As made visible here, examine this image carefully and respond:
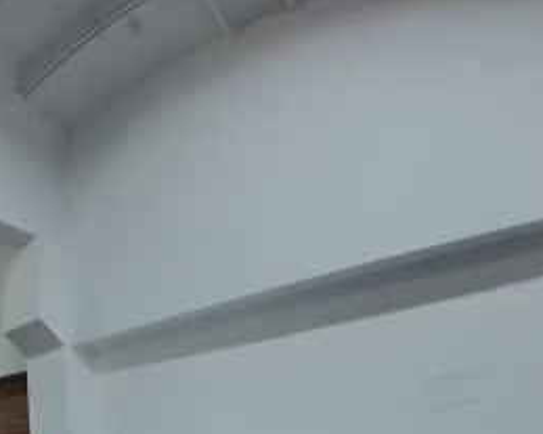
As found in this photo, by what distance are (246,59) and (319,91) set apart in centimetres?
53.3

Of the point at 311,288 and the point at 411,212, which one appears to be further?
the point at 311,288

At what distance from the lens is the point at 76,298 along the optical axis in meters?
1.469

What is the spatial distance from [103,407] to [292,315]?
1139 mm

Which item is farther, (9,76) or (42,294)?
(9,76)

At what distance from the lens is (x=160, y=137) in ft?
5.801

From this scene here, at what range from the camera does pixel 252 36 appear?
1898 millimetres

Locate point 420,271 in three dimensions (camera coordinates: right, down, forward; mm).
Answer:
(574, 181, 1206)

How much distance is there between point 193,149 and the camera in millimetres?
1623

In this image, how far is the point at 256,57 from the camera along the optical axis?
1791 millimetres

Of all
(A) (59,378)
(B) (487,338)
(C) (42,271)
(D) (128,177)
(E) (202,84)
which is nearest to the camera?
(B) (487,338)

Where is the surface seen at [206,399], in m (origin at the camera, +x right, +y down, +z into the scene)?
(-0.261, 0.777, 1.187)

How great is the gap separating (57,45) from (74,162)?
0.821m

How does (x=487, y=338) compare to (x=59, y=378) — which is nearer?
(x=487, y=338)

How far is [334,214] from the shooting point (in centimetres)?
122.8

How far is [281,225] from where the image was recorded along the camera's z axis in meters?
1.273

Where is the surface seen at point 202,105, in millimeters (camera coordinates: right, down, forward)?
(-352, -615, 1757)

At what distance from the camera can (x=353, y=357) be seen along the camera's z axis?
3.679 feet

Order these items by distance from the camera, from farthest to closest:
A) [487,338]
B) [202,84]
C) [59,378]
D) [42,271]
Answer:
[202,84]
[42,271]
[59,378]
[487,338]

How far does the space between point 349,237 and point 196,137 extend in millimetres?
951

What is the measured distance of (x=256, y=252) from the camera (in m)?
1.249

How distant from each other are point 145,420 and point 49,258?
1.063m

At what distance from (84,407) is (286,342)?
1127 mm
